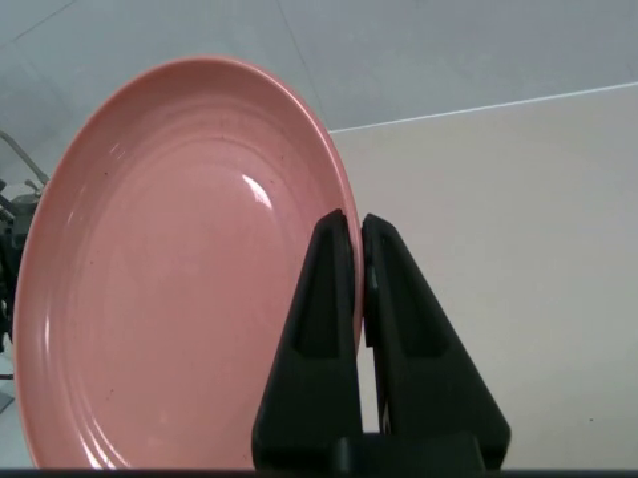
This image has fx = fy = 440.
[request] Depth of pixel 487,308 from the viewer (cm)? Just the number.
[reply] 37.9
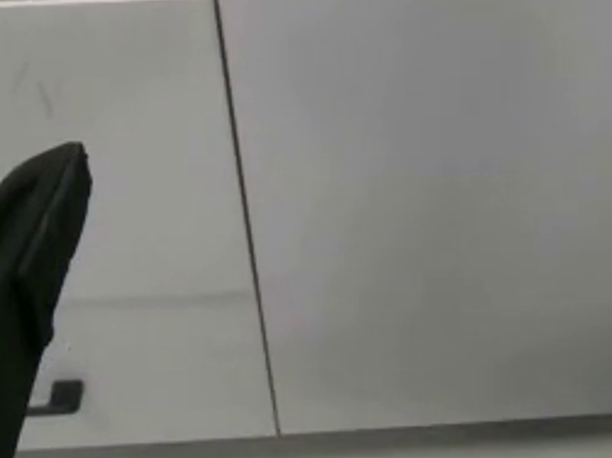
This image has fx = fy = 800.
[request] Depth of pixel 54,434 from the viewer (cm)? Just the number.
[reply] 61.7
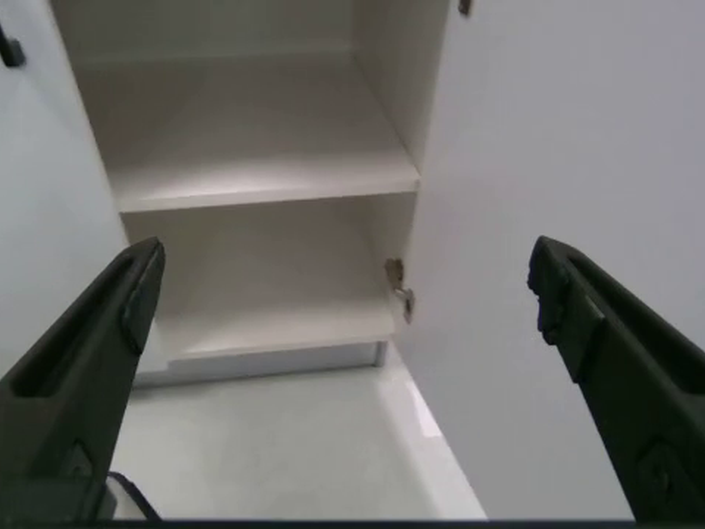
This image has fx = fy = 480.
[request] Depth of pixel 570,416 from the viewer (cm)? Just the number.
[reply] 40.3
